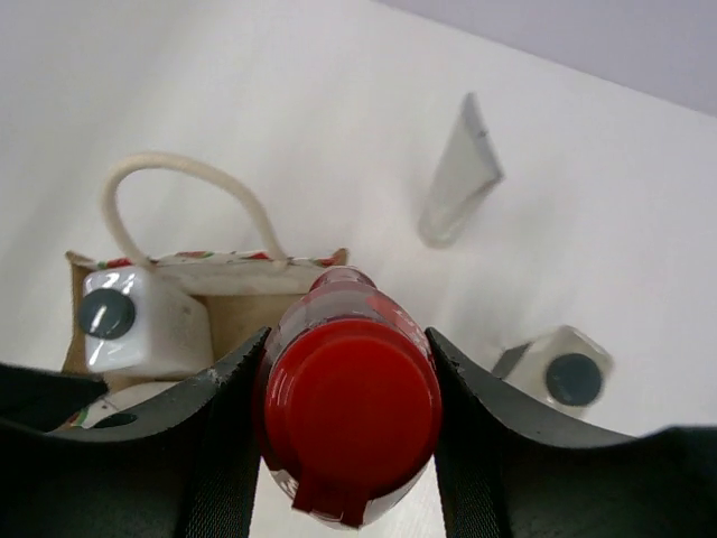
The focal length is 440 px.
[request] distance from camera to the spot at <443, 444>?
[reply] 11.5 cm
[request] Is it the spot at <443, 173> or the spot at <569, 275> that's closer to the camera?
[reply] the spot at <443, 173>
[request] The spot at <109, 385> vs the spot at <461, 311>, which is nearer the lens?
[reply] the spot at <109, 385>
[request] how far away is the spot at <652, 421> from the spot at <443, 173>
[reply] 34.1 cm
[request] what is distance of the spot at <652, 421> to the camera
[reply] 45.2 cm
[request] how far away is the spot at <262, 261> from the camera in this shot
[reply] 35.5 cm
[request] Please estimate how far the spot at <443, 444> lies from the spot at <569, 275>.
[reply] 44.0 cm
